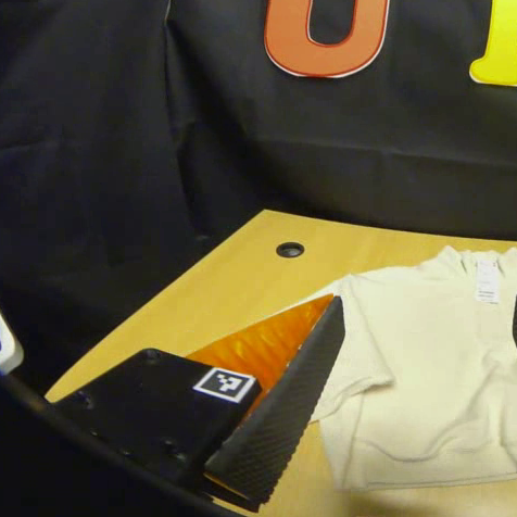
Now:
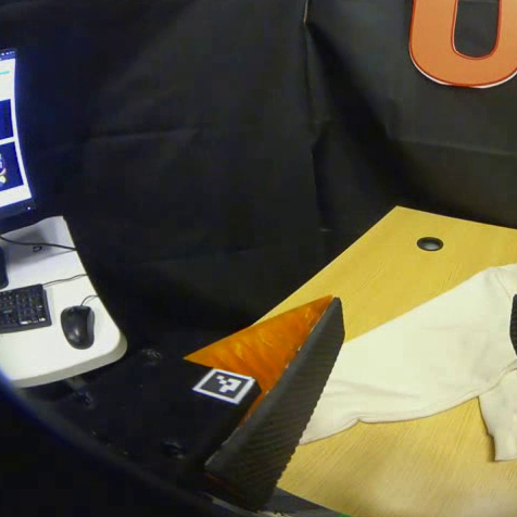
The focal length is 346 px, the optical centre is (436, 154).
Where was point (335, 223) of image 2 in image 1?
[211, 231]
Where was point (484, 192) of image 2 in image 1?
[349, 191]
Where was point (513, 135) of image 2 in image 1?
[372, 127]
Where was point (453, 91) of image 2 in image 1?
[309, 83]
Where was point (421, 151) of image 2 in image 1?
[281, 150]
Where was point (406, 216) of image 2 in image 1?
[270, 221]
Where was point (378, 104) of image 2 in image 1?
[235, 102]
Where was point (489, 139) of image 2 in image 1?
[347, 133]
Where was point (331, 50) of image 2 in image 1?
[192, 48]
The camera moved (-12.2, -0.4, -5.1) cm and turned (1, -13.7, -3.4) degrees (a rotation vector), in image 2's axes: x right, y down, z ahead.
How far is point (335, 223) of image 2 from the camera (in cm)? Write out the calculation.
Same point in image 1: (211, 231)
Lens distortion: too large to triangulate
Estimated depth ≈ 90.5 cm
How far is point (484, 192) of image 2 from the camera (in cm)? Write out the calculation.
Same point in image 1: (349, 191)
Lens distortion: too large to triangulate
Estimated depth ≈ 76.6 cm
